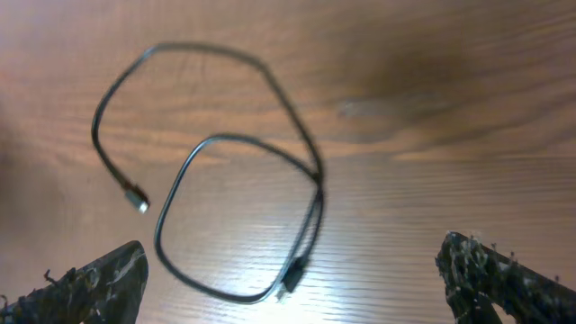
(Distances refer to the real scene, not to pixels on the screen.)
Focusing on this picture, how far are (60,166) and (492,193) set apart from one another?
414mm

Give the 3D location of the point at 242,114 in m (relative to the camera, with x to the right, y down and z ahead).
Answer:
(-0.039, -0.042, 0.268)

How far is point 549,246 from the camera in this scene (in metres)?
0.202

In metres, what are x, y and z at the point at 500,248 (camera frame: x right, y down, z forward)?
(0.156, 0.064, 0.210)

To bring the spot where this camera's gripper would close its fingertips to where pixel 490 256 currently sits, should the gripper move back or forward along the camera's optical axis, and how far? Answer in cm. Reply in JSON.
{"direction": "back", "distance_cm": 2.1}

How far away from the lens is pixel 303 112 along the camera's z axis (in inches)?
10.00

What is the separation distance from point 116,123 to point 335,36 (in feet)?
0.773

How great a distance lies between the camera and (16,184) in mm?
332

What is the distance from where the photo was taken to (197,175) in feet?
0.903

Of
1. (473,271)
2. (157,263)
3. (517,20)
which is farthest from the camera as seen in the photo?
(157,263)

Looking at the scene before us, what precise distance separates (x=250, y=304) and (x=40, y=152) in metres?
0.290

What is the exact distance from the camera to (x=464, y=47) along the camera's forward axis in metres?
0.226

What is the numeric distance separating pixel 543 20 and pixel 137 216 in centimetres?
38.0

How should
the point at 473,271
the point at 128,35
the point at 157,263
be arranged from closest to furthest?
the point at 473,271, the point at 157,263, the point at 128,35

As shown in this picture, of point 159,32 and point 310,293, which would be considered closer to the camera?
point 310,293

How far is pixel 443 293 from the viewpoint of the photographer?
0.217 m

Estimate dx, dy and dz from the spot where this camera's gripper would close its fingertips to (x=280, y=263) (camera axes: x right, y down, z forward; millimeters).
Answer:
(-4, 53, 155)

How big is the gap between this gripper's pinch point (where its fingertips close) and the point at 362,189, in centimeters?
15.6

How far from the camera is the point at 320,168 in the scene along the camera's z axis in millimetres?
247

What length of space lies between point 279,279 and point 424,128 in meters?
0.172

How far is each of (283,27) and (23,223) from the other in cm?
35.6

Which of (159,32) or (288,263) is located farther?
(159,32)

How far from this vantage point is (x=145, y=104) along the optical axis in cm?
29.6

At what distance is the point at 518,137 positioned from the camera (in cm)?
21.2

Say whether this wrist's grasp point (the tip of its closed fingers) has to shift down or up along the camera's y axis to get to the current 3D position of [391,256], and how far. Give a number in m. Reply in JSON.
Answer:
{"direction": "down", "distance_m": 0.040}

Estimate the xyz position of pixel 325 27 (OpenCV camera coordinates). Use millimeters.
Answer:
(35, -117, 255)

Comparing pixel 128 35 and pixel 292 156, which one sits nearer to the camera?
pixel 292 156
